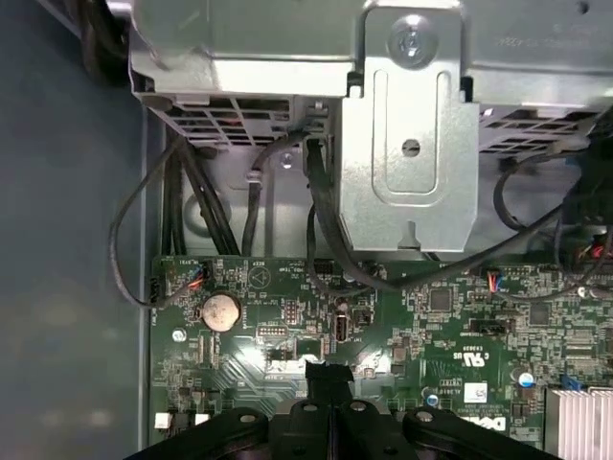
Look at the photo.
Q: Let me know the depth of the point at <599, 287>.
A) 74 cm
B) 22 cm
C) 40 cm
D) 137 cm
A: B)
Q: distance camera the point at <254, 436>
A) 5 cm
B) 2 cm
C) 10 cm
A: C)
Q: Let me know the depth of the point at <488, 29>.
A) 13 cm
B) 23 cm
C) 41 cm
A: A)
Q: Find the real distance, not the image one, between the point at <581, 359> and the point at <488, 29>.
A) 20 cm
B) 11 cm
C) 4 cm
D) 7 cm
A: A)
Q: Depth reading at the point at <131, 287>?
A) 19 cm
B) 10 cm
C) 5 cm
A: A)
